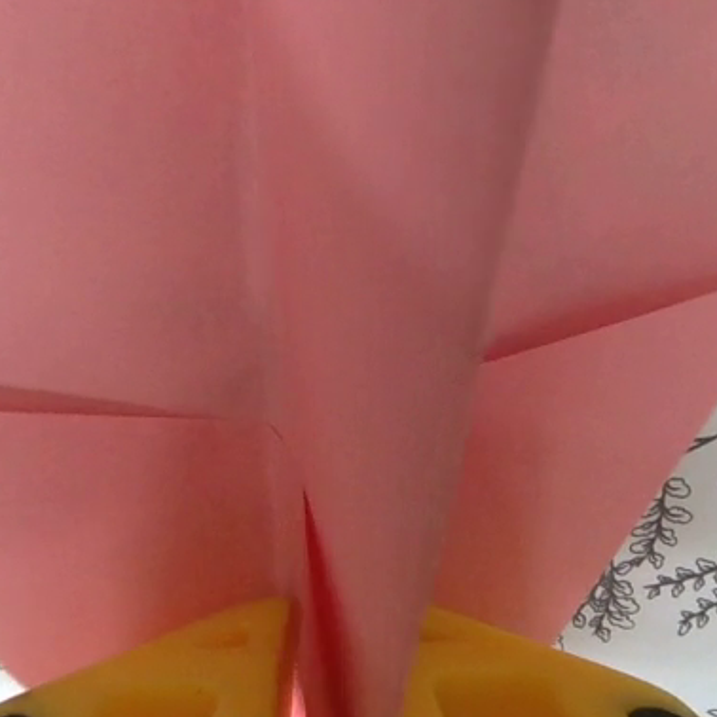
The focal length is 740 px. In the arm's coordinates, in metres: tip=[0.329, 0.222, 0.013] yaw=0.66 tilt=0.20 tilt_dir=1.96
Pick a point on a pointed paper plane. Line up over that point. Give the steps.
Pointed paper plane: pixel (181, 177)
Where the gripper would land: (327, 628)
Error right in the image ≈ -0.015 m
Error up in the image ≈ 0.056 m
Image right, in the arm's axes = (cos(yaw), sin(yaw)) = (cos(0.66), sin(0.66)) = (0.790, 0.613)
Image up, in the arm's axes = (-sin(yaw), cos(yaw)) = (-0.613, 0.790)
Move = error right * image right + error up * image up = -0.015 * (0.790, 0.613) + 0.056 * (-0.613, 0.790) = (-0.046, 0.035) m
Target = tip + move = (0.329, 0.222) + (-0.046, 0.035) = (0.283, 0.257) m
Distance to move = sqrt((-0.046)^2 + 0.035^2) = 0.058 m
Lined up before moving (within 0.02 m)? 0.058 >= 0.02, so no
